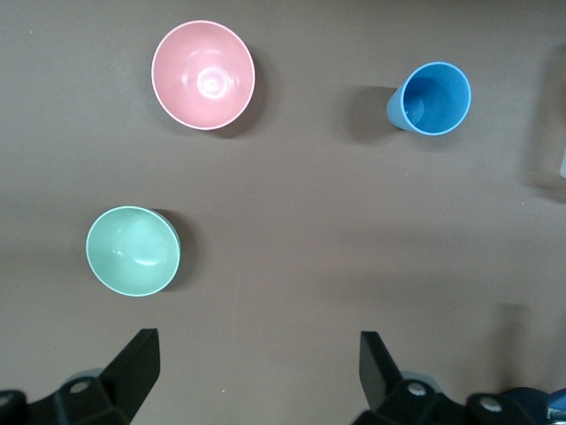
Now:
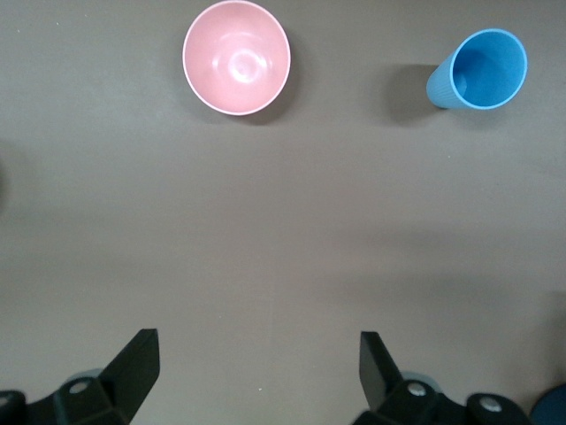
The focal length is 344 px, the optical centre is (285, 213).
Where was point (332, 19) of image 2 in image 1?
[298, 41]
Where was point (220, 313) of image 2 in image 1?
[186, 318]
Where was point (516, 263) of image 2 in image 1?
[467, 277]
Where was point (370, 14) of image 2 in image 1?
[335, 37]
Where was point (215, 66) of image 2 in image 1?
[184, 82]
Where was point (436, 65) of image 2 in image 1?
[395, 89]
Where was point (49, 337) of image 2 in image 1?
[15, 338]
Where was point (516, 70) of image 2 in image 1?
[462, 100]
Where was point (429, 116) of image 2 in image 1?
[388, 136]
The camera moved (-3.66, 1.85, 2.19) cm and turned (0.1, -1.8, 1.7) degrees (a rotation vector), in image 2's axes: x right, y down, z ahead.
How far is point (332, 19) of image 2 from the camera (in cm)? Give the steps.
Match in image 1: (298, 41)
Lens distortion: small
Corrected for the turn = (298, 41) rotated by (-0.1, 1.8, -1.7) degrees = (304, 41)
Shift in x = 304 - 332 = -28 px
Pixels from centre = 304 - 285 = 19 px
Depth = (focal length * move right - pixels from centre * move ahead) / shift = (344 * (-3.66) - 19 * 2.19) / (-28) = (-1259.04 - 41.61) / (-28) = -1300.65 / (-28) = 46.5 cm
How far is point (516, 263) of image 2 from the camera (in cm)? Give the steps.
Match in image 1: (467, 277)
Lens distortion: small
Corrected for the turn = (467, 277) rotated by (-0.1, 1.8, -1.7) degrees = (483, 273)
Shift in x = 483 - 516 = -33 px
Pixels from centre = 483 - 285 = 198 px
Depth = (focal length * move right - pixels from centre * move ahead) / shift = (344 * (-3.66) - 198 * 2.19) / (-33) = (-1259.04 - 433.62) / (-33) = -1692.66 / (-33) = 51.3 cm
